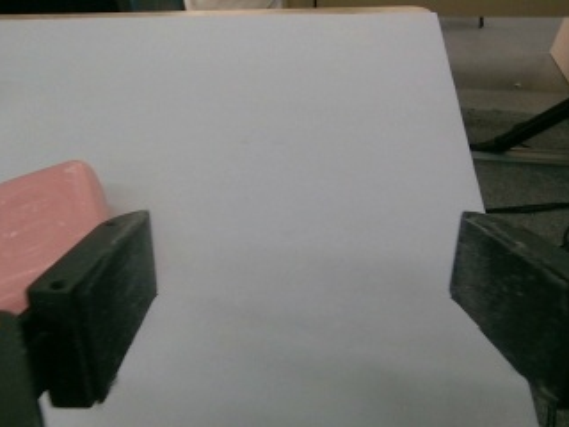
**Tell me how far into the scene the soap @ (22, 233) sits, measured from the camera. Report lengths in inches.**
5.5

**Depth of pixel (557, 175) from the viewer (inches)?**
45.7

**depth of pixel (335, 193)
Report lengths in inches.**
7.2

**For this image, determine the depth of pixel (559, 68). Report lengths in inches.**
60.4

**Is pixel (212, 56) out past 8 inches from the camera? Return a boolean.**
true

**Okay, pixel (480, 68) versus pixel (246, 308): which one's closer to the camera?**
pixel (246, 308)

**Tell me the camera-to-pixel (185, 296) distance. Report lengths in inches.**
5.8

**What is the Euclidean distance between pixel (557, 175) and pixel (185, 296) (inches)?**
52.3

